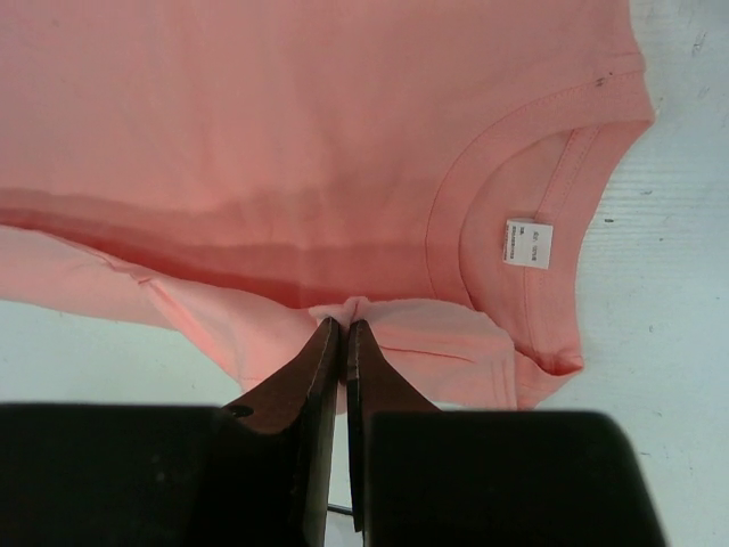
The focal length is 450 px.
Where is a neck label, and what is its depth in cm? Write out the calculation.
Pixel: (529, 243)
Edge pixels: (506, 241), (550, 246)
Apparent size = √((550 − 506)² + (246 − 241)²) = 44 px
True size ≈ 2.4 cm
Distance from the camera = focal length × true size / apparent size = 450 × 2.4 / 44 = 24.5 cm
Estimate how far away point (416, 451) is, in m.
0.031
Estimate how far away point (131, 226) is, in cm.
33.6
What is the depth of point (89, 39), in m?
0.271
